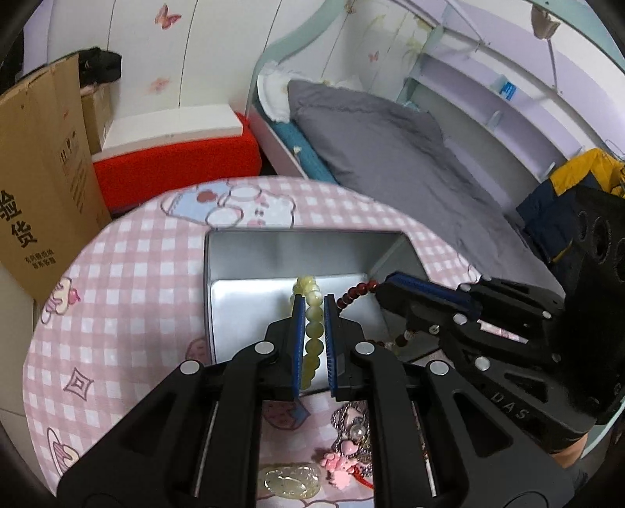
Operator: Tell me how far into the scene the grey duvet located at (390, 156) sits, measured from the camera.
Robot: 89.3 cm
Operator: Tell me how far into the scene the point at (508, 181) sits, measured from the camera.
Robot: 108.1 cm
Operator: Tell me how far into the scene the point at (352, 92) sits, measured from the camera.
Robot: 106.6 cm
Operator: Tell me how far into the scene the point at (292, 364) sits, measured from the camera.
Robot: 7.4 cm
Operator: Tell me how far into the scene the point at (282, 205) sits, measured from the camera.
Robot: 24.4 cm
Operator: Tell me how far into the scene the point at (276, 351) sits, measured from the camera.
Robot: 7.7 cm
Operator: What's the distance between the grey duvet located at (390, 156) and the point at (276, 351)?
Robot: 95.5 cm
